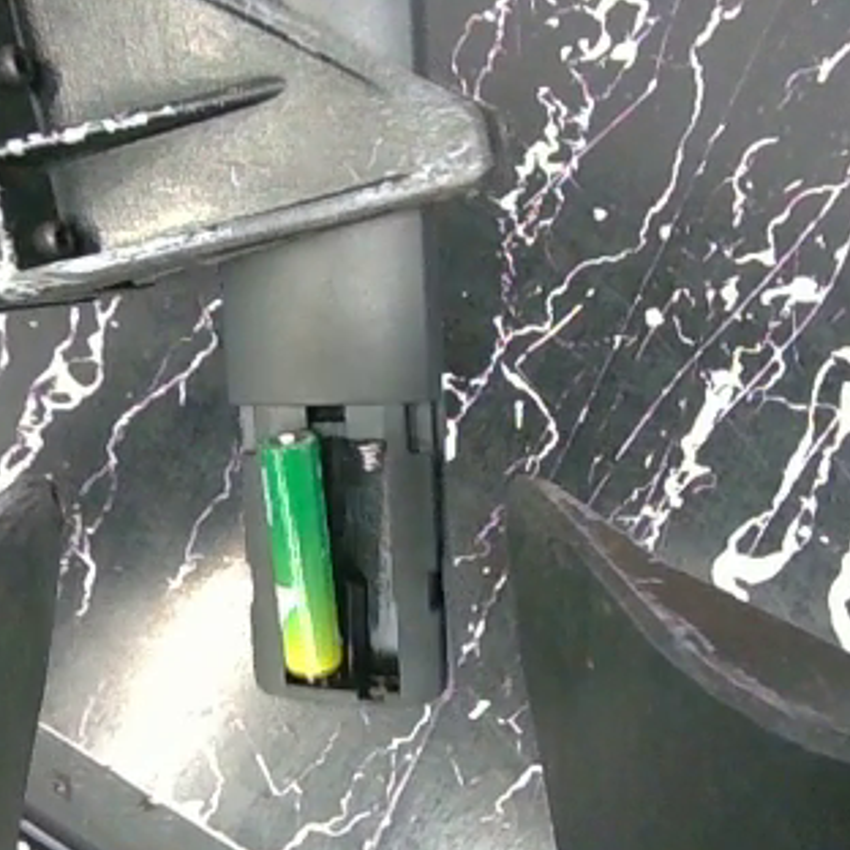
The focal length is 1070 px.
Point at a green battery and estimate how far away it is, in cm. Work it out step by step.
Location: (298, 524)
Endpoints: (287, 433), (315, 680)
Size in pixels = √((315 - 287)² + (680 - 433)²) = 249 px
Real size ≈ 4.4 cm
Depth = focal length · real size / size in pixels = 1070 · 4.4 / 249 = 18.9 cm
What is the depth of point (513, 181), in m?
0.447
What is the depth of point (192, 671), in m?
0.429
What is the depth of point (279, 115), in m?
0.174
